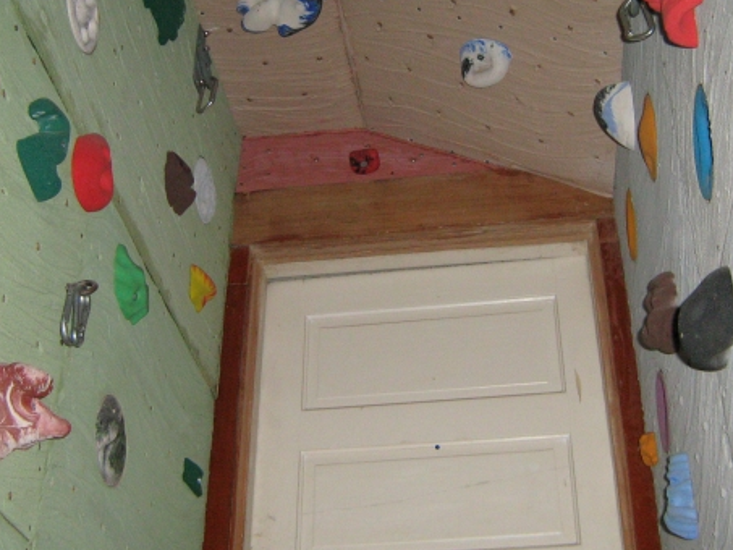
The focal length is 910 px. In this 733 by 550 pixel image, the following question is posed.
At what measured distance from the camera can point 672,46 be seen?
1.35 metres

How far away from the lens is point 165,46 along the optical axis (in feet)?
6.26

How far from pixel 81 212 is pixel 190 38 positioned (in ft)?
2.48

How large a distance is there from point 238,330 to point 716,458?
115 cm

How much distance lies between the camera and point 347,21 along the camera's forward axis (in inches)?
81.6

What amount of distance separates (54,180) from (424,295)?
1.01 metres

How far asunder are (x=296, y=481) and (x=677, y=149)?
1.07m

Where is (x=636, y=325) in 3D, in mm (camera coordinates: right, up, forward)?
(564, -106, 1896)

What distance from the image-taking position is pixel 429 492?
1.90 meters

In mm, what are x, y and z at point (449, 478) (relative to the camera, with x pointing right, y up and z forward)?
(173, -425, 1911)

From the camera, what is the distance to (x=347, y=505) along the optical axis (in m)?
1.93

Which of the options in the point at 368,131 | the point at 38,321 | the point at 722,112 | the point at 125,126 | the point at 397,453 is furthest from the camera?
the point at 368,131

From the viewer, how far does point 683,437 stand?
1.50 metres

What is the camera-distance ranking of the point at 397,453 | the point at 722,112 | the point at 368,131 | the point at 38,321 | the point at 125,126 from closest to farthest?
the point at 722,112 < the point at 38,321 < the point at 125,126 < the point at 397,453 < the point at 368,131

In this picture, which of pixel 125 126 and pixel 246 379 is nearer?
pixel 125 126

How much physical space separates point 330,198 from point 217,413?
1.98ft

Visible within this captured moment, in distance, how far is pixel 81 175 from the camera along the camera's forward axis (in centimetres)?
144

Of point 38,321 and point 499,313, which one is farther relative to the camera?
point 499,313

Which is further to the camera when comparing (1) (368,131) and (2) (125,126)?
(1) (368,131)

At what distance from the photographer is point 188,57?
6.71ft

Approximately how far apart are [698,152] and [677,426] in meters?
0.54

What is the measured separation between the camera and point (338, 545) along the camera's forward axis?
189 cm

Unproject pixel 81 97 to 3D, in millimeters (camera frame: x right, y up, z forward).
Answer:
(-465, 289, 1480)
